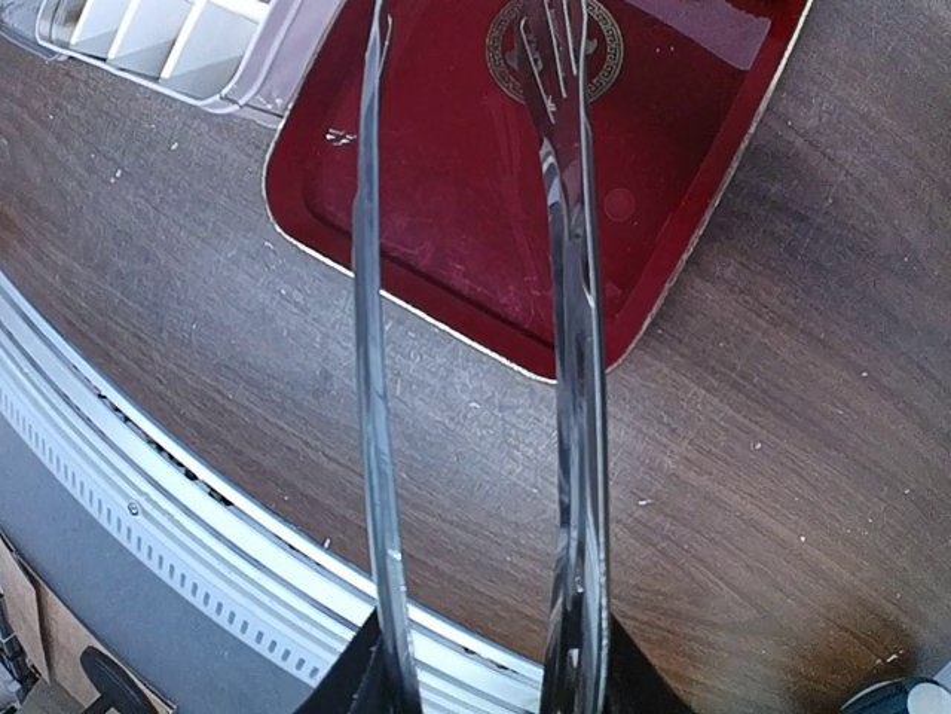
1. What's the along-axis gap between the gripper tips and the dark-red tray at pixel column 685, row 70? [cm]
13.5
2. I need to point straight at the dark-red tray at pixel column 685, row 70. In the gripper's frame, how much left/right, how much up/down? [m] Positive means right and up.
(0.078, 0.122)
